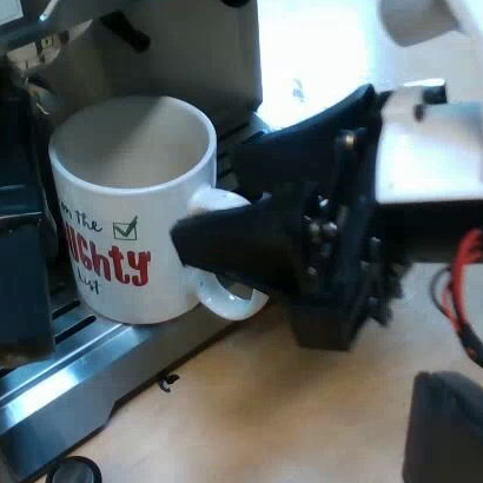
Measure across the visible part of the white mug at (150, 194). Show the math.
True size ≈ 11.8 cm
Endpoints: (131, 97), (175, 316)
Size in pixels = √((175 − 131)² + (316 − 97)²) = 223 px
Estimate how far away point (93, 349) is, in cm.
37.6
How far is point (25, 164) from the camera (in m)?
0.255
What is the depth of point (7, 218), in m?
0.233
